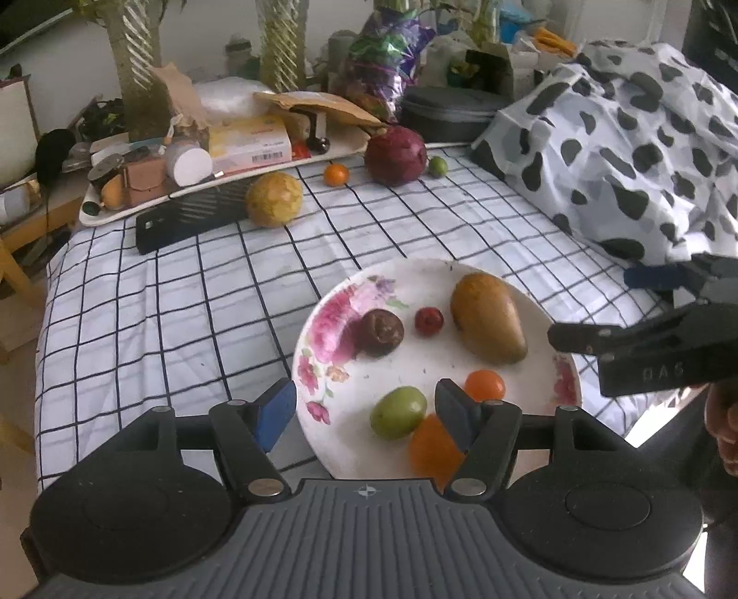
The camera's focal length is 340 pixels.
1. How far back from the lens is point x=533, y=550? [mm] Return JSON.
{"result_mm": 40}
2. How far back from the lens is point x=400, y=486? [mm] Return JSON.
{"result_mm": 62}
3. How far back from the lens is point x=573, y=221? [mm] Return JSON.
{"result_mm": 382}
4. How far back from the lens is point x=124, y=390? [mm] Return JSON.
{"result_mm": 210}
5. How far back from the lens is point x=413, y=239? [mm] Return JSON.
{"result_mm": 341}
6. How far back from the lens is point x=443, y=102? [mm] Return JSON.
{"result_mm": 438}
